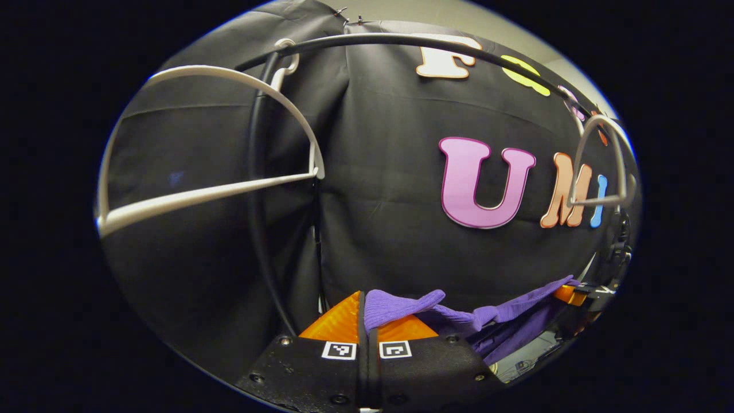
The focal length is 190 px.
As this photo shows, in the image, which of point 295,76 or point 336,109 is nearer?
point 295,76

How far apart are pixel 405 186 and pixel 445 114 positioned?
26.9 centimetres

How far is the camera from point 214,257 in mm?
242

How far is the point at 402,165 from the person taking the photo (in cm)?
47.7

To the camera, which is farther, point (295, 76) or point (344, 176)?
point (344, 176)

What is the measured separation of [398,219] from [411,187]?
10.9 cm

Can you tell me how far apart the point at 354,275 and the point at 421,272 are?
9.21 inches

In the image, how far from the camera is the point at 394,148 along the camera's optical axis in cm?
46.9

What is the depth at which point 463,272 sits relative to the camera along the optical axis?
1.725ft

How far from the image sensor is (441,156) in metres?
0.45

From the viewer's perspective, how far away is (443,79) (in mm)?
385

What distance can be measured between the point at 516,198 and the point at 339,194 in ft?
1.80

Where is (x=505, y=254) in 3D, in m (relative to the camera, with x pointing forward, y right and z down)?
(0.475, 0.475, 0.178)

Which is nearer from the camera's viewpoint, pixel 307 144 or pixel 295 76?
pixel 295 76

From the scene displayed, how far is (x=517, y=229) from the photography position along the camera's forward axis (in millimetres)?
441

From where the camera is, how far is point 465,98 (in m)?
0.39

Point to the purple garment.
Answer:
[401, 307]

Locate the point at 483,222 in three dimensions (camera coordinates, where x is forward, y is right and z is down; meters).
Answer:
(0.470, 0.353, 0.047)
